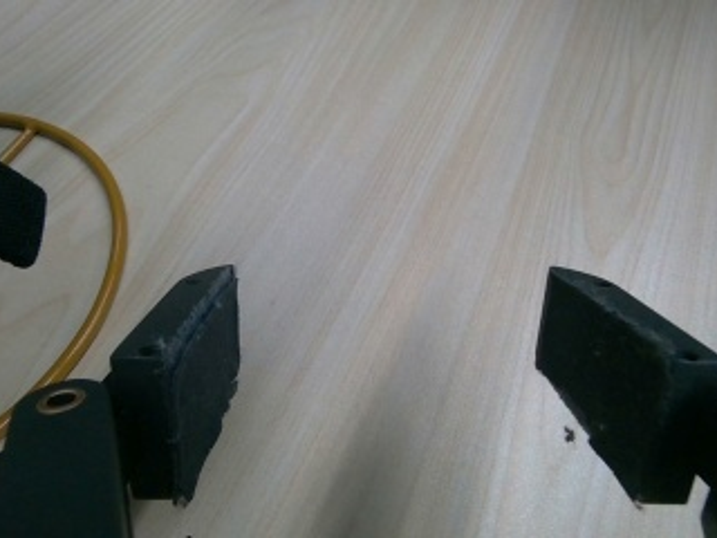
[request] Is the distance from the camera to the point at [12, 312] smaller than the distance from the camera to the point at [169, 330]? Answer yes or no.
[reply] No
[request] Give me the depth of the point at [523, 305]. I need it in m.
[reply] 0.171 m
[request] Depth reading at the point at [180, 144]? I need it in m.
[reply] 0.202 m
[request] Find the depth of the point at [10, 45]. I need it in m.
[reply] 0.229 m
